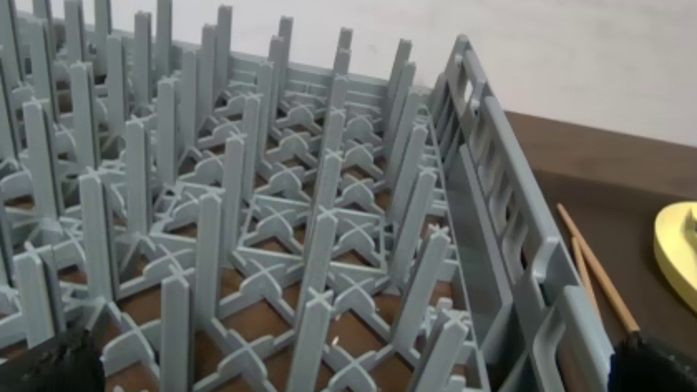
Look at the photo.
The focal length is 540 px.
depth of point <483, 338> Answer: 295 mm from the camera.
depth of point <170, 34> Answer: 475 mm from the camera.
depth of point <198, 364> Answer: 270 mm from the camera.
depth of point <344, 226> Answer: 362 mm from the camera.
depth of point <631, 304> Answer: 375 mm from the camera.
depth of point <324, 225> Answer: 248 mm from the camera.
